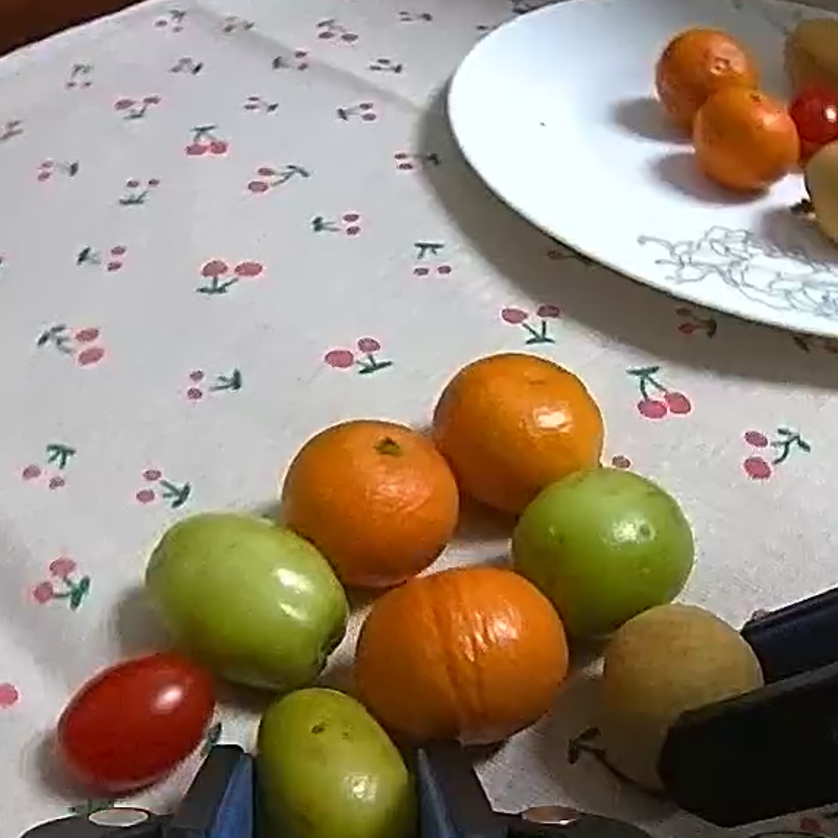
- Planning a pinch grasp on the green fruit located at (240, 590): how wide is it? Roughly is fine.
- It's about 34mm across.
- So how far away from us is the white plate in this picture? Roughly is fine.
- It's roughly 302mm from the lens.
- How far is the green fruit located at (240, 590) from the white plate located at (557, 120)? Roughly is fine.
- Estimated: 196mm.
